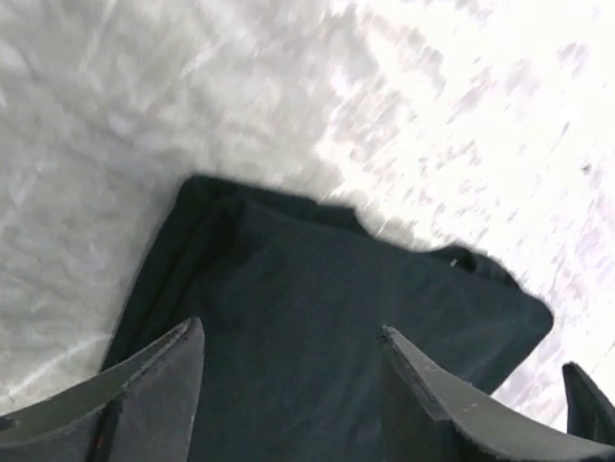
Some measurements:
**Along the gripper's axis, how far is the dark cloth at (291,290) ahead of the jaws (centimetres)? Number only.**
7.4

